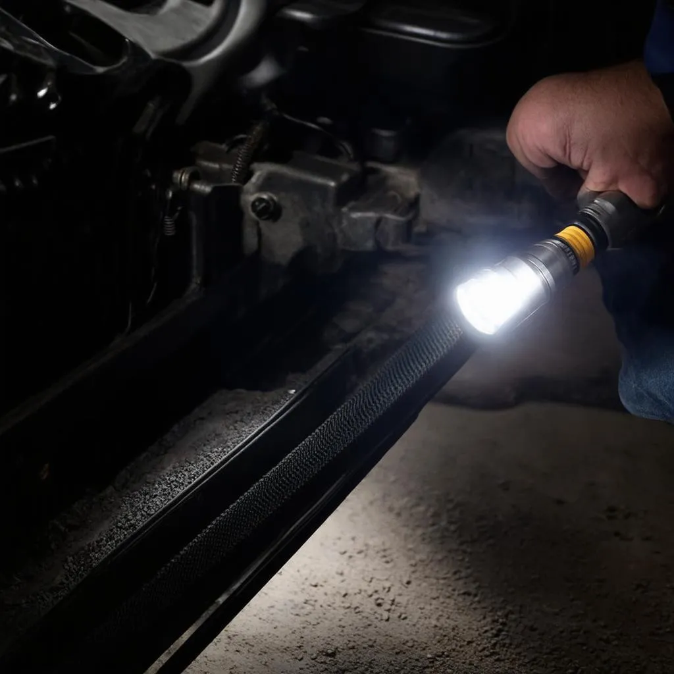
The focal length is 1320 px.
the cast metal part near [313, 205] camera distance: 1002 mm
the surface at [306, 156] distance to camera: 1020 mm
farthest of the coil spring near [249, 151] and the flashlight: the coil spring
